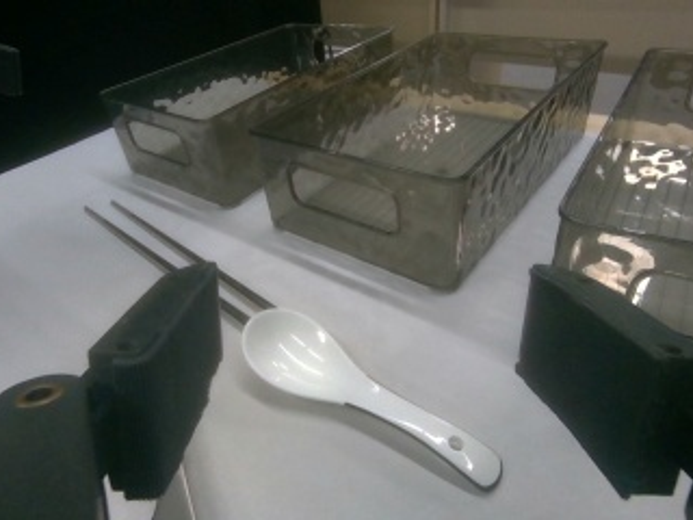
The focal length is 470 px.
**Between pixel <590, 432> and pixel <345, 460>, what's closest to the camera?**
pixel <590, 432>

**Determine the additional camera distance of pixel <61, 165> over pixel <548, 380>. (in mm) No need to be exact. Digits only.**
389

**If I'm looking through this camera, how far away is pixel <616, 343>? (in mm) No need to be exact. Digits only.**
71

